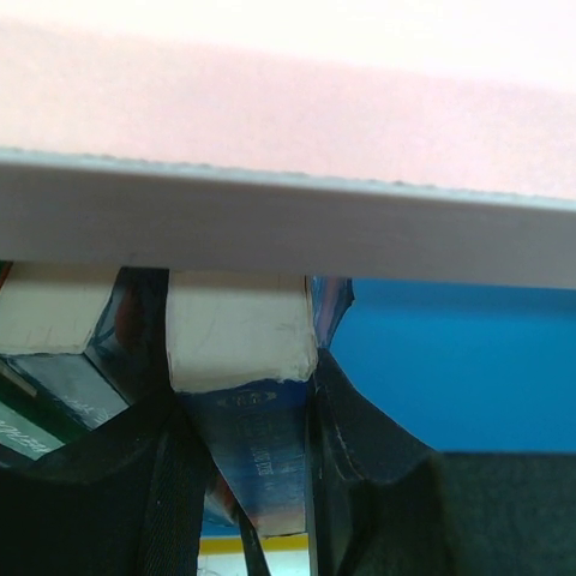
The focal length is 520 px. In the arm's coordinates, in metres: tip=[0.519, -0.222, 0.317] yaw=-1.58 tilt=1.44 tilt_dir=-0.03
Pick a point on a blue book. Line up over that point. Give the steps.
Blue book: at (249, 321)
Where the gripper would land: (213, 481)
Error right in the image ≈ -0.010 m (measured parallel to the ground, though from here the point appears right of the landing spot)
Error up in the image ≈ -0.017 m (measured parallel to the ground, though from here the point appears above the landing spot)
Image right, in the arm's axes = (cos(yaw), sin(yaw)) = (cos(-1.58), sin(-1.58)) = (-0.009, -1.000)
Image up, in the arm's axes = (-sin(yaw), cos(yaw)) = (1.000, -0.009)
Move = error right · image right + error up · image up = -0.010 · (-0.009, -1.000) + (-0.017) · (1.000, -0.009) = (-0.017, 0.010) m
Target = tip + move = (0.519, -0.222) + (-0.017, 0.010) = (0.502, -0.212) m
Distance to move = √((-0.017)² + 0.010²) = 0.01972 m
Lined up to begin with (within 0.02 m)? 0.01972 < 0.02, so yes
